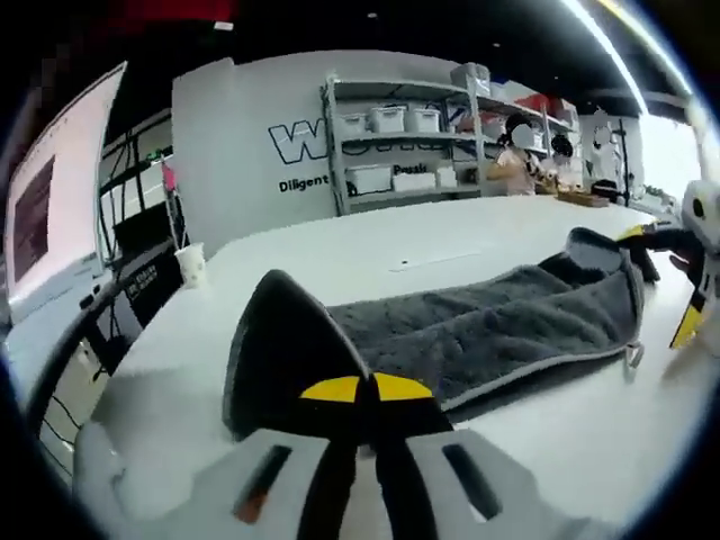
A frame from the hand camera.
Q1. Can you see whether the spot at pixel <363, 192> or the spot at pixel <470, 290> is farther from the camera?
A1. The spot at pixel <363, 192>.

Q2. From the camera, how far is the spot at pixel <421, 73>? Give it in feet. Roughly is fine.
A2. About 7 feet.

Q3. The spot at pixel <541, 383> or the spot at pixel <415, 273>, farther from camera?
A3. The spot at pixel <415, 273>.

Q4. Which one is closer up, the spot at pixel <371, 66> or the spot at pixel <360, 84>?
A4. The spot at pixel <360, 84>.

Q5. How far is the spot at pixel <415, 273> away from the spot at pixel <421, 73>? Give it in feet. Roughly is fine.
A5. About 10 feet.

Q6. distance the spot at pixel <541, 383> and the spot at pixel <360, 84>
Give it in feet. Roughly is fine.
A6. About 8 feet.

